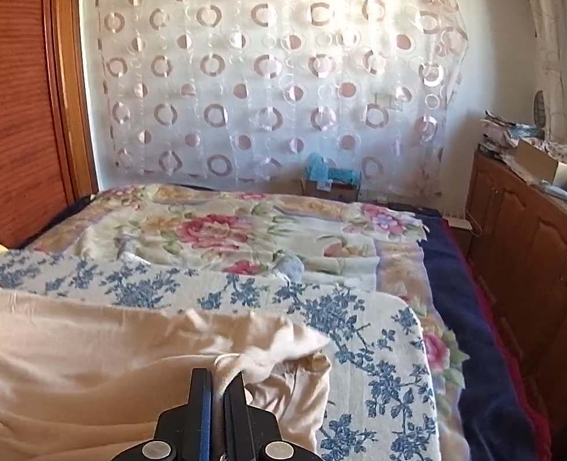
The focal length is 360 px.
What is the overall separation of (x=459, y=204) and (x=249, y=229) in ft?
4.946

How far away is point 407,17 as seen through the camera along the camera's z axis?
171.6 cm

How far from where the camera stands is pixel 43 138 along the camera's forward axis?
112.5 centimetres

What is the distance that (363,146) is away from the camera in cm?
204.8

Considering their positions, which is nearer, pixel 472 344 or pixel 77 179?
pixel 472 344

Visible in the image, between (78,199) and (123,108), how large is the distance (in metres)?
0.989

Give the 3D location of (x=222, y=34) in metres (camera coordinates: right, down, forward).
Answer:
(-0.292, -1.151, 1.876)

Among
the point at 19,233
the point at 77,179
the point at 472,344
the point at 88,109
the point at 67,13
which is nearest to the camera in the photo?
the point at 472,344

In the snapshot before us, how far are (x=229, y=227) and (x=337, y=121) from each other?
1.109 meters

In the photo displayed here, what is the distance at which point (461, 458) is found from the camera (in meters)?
0.497

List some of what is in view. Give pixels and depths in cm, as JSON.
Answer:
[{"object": "blue-flowered bedspread", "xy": [369, 351], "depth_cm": 36.2}]

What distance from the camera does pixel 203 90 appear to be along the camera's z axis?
6.632ft

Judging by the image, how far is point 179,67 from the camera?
6.461 feet

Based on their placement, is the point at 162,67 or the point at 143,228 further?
the point at 162,67

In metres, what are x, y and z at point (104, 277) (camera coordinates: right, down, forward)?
(-0.245, 0.060, 0.452)

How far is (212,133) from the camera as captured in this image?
6.960ft

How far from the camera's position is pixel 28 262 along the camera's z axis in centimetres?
48.3

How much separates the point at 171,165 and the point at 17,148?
1.250m
